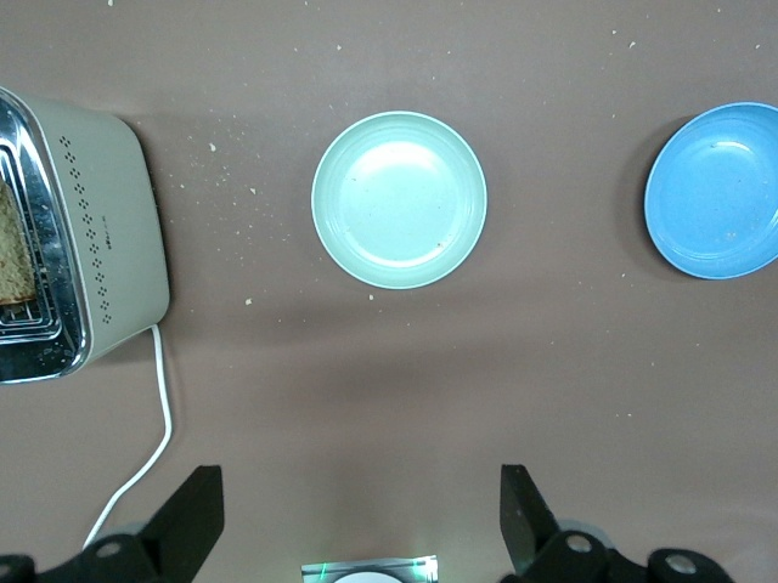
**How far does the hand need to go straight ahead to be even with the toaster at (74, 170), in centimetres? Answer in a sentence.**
Moving straight along its axis, the tool tip reaches the level of the toaster at (74, 170) after 25.0 centimetres.

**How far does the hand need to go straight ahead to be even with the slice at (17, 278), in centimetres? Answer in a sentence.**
Moving straight along its axis, the tool tip reaches the level of the slice at (17, 278) after 23.1 centimetres.

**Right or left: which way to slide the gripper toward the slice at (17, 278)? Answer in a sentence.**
From the hand's current position, the slice at (17, 278) is to the left.

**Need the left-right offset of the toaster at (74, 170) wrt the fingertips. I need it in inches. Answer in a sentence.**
Lining my fingers up with the toaster at (74, 170) takes a sideways move of 10.4 inches to the left.

